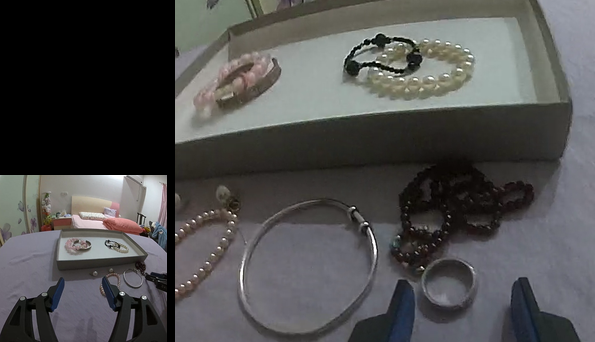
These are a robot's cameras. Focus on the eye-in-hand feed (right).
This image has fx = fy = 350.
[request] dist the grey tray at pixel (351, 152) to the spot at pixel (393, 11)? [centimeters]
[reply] Straight line: 19.4 centimeters.
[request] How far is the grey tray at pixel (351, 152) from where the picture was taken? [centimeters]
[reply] Looks like 17.4 centimeters.
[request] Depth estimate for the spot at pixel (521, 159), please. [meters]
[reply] I'd say 0.156 meters.
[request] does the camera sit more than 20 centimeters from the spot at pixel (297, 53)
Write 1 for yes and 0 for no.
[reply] 1
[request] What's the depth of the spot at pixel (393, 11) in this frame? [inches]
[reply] 12.1 inches.
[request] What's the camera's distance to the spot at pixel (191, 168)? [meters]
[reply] The camera is 0.211 meters from the spot at pixel (191, 168).
